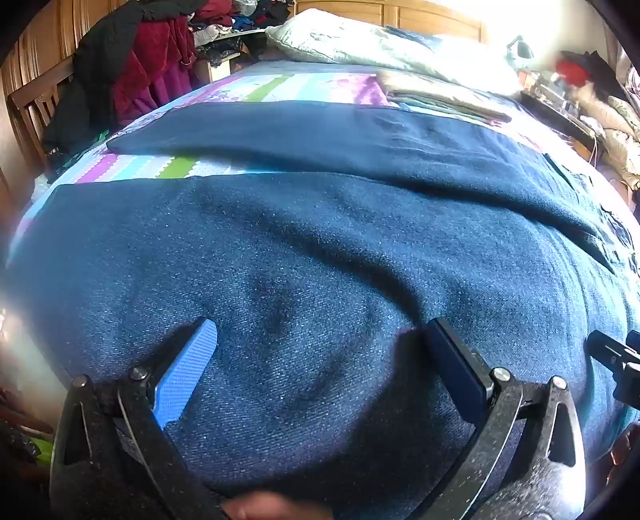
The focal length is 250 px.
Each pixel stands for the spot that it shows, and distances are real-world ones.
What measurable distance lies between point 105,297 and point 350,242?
189 millimetres

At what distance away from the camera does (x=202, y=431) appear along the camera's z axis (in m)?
0.088

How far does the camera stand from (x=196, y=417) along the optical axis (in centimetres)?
9.2

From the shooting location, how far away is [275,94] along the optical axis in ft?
1.531

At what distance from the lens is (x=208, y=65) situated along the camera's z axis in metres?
0.897

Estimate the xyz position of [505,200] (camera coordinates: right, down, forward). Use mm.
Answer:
(201, -56, 198)

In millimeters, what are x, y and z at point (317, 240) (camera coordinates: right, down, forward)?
(2, -9, 165)

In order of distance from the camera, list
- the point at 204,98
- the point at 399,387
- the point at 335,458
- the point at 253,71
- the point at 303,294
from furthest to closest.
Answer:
the point at 253,71, the point at 204,98, the point at 303,294, the point at 399,387, the point at 335,458

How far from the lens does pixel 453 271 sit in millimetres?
143

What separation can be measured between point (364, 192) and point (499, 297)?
137mm

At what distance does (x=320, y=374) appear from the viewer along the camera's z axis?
0.110 metres

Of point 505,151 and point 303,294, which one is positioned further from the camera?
point 505,151

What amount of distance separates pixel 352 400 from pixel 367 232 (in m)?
0.111

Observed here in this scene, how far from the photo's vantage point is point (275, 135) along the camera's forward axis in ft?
0.919

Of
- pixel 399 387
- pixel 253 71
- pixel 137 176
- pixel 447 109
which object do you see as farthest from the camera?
pixel 253 71

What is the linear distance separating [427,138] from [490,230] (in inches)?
6.89

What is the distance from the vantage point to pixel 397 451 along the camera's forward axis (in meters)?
0.082

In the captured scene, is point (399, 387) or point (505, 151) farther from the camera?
point (505, 151)

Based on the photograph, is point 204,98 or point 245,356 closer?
point 245,356

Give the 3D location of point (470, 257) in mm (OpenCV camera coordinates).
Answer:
(113, 3, 153)

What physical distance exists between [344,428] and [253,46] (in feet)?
5.582

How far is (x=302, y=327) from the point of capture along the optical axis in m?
0.126

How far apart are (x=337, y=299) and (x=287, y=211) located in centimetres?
8.4
